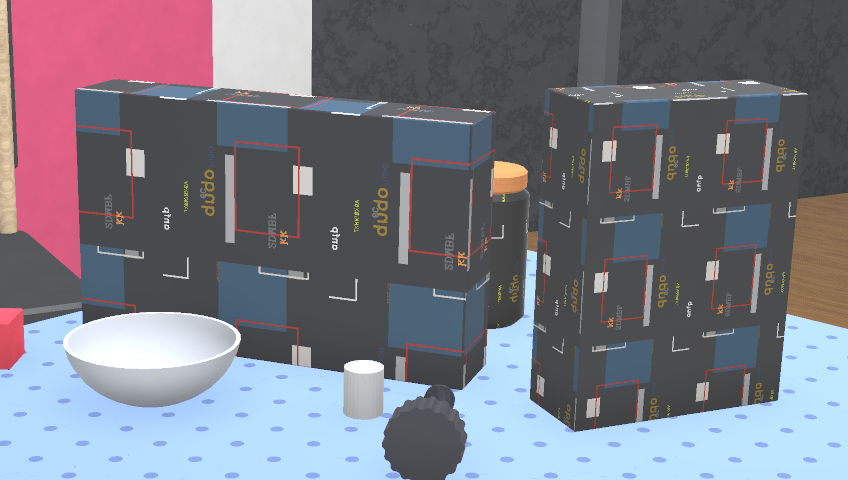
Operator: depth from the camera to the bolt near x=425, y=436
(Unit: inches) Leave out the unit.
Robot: 32.8
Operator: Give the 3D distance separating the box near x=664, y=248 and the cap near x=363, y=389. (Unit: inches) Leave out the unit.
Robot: 8.4
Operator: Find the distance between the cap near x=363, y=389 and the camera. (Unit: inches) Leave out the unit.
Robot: 36.6
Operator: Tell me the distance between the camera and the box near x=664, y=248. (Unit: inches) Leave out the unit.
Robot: 36.1
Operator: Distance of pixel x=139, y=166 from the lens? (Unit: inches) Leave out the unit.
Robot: 40.6
